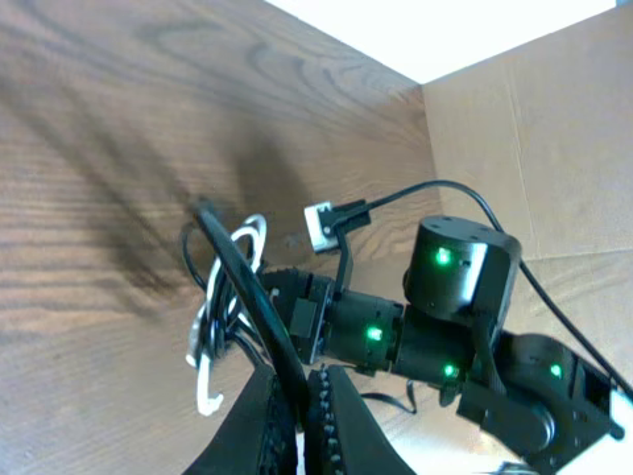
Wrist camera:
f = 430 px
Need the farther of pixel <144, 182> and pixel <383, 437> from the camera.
Pixel <144, 182>, I'd say.
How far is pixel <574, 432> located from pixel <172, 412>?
Around 29.1 cm.
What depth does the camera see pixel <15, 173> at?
Its depth is about 28.0 cm.
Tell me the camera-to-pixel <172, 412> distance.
Around 35.1 cm.
